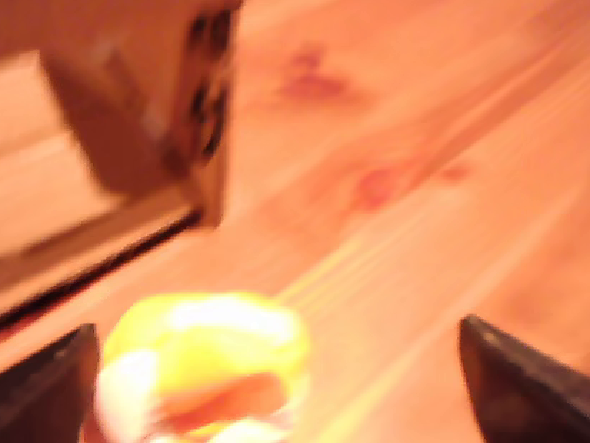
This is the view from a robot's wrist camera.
the surface at (417, 356) behind the footbag at (206, 382) (depth) (meters): 0.064
direct distance the footbag at (206, 382)–the surface at (417, 356) (meters): 0.092
the surface at (462, 179) camera range (meters): 0.302
the surface at (130, 223) or the surface at (379, 165) nearer camera: surface at (130, 223)
nearer item, the surface at (146, 330) vs the surface at (287, 272): surface at (146, 330)
the surface at (420, 302) depth estimate (meters): 0.251
